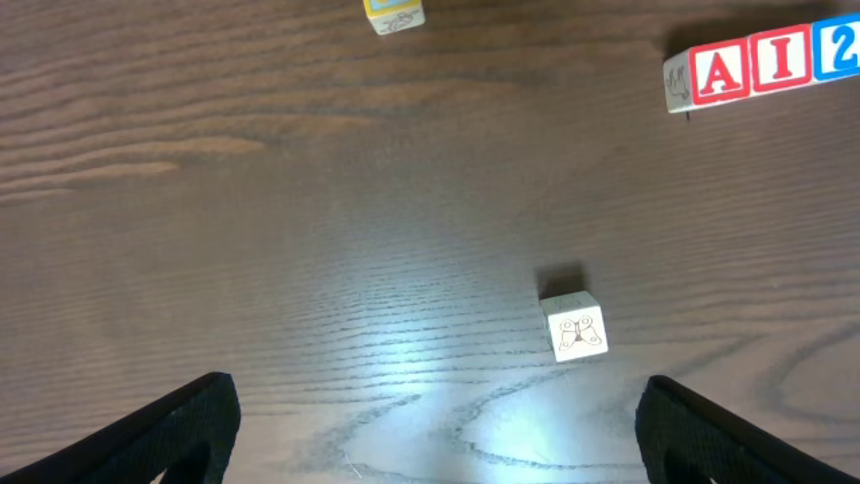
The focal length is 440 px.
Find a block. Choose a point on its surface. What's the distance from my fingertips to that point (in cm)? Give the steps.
Where the fingertips would meet: pixel (429, 397), depth ≈ 9.5 cm
Block: pixel (571, 309), depth ≈ 24.7 cm
Forward = object depth - fingertip depth = 24.7 - 9.5 = 15.2 cm
Right of the fingertips ≈ 7.9 cm
Down from the fingertips ≈ 0.4 cm
Total distance = sqrt(forward^2 + right^2 + down^2) = sqrt(15.2^2 + 7.9^2 + 0.4^2) = 17.1 cm
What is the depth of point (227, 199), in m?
0.282
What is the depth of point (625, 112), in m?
0.257
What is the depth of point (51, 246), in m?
0.296
